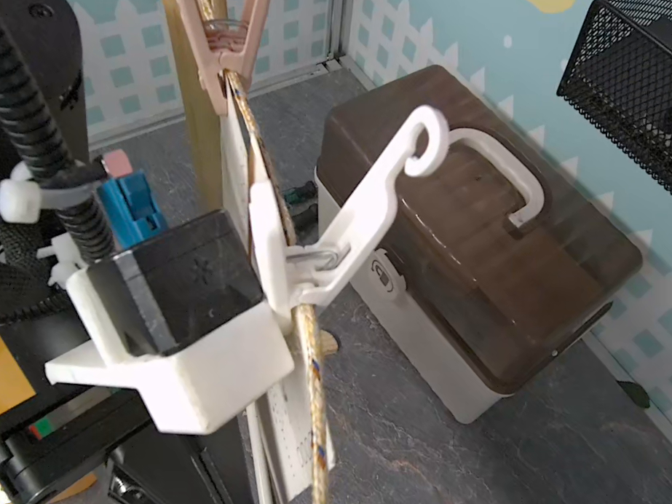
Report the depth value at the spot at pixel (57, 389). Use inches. approximately 6.5 inches
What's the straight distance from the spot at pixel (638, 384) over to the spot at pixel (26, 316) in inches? approximately 28.1 inches
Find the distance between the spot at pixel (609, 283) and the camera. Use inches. approximately 16.9 inches
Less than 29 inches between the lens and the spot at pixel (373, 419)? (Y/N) Y
